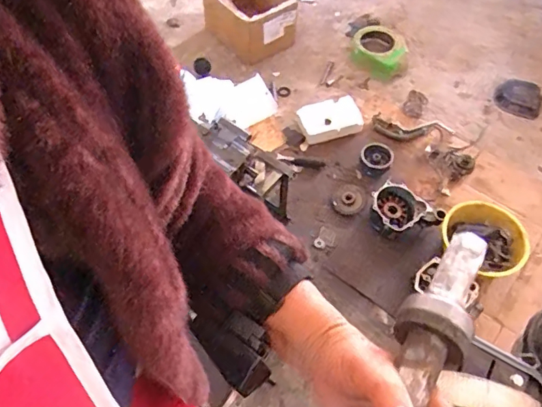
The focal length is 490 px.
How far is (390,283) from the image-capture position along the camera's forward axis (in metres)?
1.54

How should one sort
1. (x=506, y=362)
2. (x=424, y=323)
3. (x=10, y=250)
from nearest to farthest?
(x=10, y=250), (x=424, y=323), (x=506, y=362)

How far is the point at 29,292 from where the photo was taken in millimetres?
192

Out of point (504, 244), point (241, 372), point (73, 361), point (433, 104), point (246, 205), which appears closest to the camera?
point (73, 361)

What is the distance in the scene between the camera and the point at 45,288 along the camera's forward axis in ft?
0.64

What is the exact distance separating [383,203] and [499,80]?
891 mm

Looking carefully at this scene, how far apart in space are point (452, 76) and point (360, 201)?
85.4 centimetres

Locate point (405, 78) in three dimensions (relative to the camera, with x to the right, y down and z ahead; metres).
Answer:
(0.573, -0.535, 2.072)

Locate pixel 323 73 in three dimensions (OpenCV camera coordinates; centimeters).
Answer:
(22.8, -56.0, 209.3)

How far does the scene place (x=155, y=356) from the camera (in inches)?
9.59

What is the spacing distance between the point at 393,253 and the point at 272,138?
0.61 metres

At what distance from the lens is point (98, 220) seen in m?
0.20

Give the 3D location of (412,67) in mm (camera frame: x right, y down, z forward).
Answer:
(618, -594, 2115)

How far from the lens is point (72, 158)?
190 mm

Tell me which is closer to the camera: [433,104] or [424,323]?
[424,323]

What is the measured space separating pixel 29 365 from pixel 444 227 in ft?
4.87

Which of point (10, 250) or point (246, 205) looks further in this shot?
point (246, 205)

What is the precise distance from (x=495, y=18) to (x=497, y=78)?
0.52 metres

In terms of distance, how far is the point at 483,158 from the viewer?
6.029ft

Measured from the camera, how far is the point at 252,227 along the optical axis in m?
0.40

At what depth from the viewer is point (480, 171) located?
178.3cm

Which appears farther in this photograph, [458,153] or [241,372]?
[458,153]

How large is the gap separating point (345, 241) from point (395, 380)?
1337 mm
